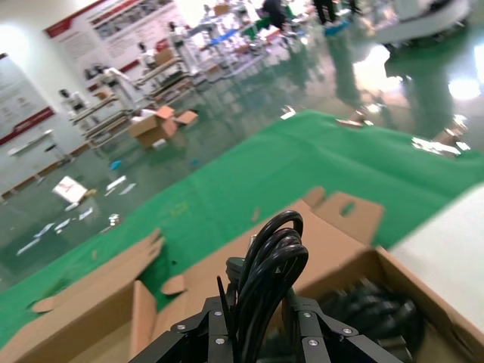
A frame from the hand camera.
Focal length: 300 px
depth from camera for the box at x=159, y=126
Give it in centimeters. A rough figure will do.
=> about 420cm
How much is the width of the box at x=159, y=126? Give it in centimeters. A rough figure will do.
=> about 33cm
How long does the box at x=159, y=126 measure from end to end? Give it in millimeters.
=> about 617mm
